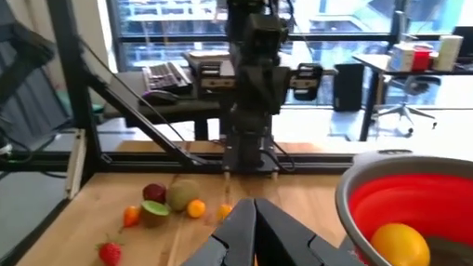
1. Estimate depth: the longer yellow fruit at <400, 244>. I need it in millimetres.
232 mm
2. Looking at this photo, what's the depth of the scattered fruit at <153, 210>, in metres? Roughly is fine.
0.51 m
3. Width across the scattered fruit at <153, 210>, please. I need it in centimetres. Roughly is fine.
5 cm
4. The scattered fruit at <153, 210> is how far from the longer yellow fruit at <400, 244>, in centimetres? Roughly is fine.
38 cm
